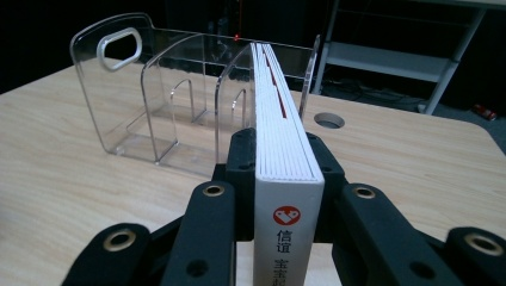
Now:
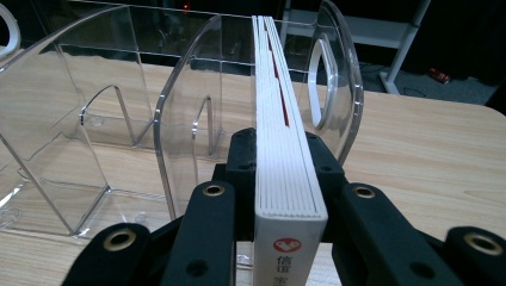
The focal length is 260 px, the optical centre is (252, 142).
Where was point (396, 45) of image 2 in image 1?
[435, 79]
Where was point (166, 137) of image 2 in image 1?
[219, 96]
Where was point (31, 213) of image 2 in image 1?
[132, 150]
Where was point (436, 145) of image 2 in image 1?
[414, 145]
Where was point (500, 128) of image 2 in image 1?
[478, 139]
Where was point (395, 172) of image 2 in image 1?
[374, 157]
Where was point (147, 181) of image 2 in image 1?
[199, 143]
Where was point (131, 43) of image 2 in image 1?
[201, 56]
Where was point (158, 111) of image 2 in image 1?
[217, 82]
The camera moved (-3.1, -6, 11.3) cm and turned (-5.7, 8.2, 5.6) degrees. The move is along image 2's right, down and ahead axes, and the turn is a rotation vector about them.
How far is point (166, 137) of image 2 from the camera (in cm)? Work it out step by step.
Match in image 1: (219, 96)
Lens distortion: small
With the camera's turn undone = (219, 96) rotated by (5.7, -8.2, -5.6) degrees = (173, 72)
Parallax in y = 72 - 137 = -65 px
Pixels from centre = 72 - 142 = -70 px
Depth = (focal length * move down - pixels from centre * move ahead) / parallax = (260 * (-6) - (-70) * 11.3) / (-65) = (-1560 - (-791)) / (-65) = -769 / (-65) = 11.8 cm
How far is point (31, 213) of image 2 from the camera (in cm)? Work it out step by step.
Match in image 1: (132, 150)
Lens distortion: small
With the camera's turn undone = (132, 150) rotated by (5.7, -8.2, -5.6) degrees = (84, 138)
Parallax in y = 138 - 213 = -75 px
Pixels from centre = 138 - 142 = -4 px
Depth = (focal length * move down - pixels from centre * move ahead) / parallax = (260 * (-6) - (-4) * 11.3) / (-75) = (-1560 - (-45.2)) / (-75) = -1514.8 / (-75) = 20.2 cm
